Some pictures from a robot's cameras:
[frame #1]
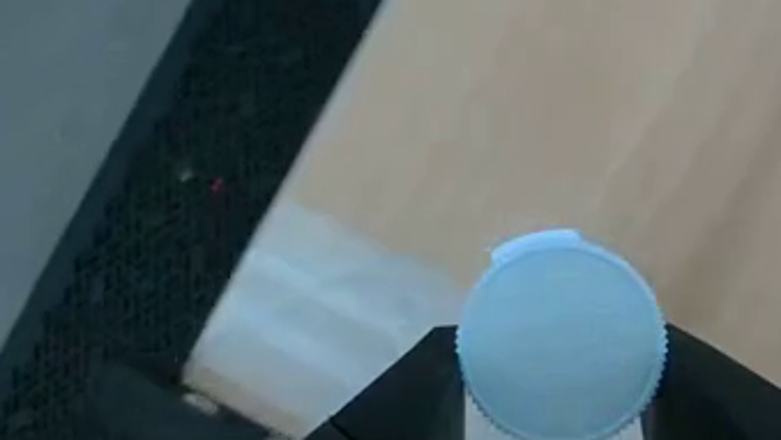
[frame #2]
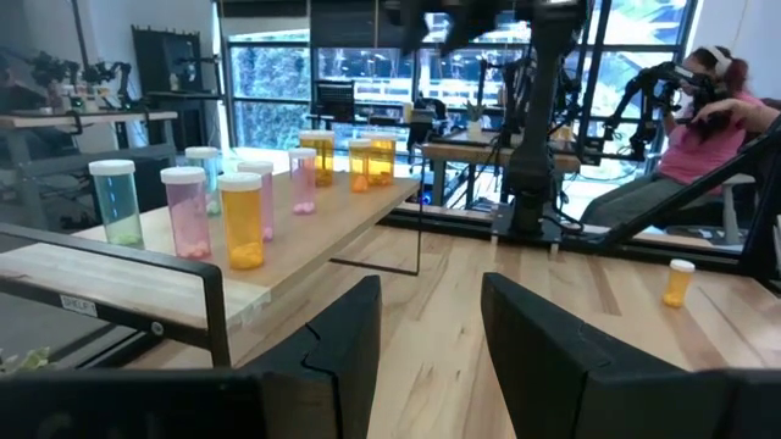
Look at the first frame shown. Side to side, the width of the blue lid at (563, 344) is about 25 mm.
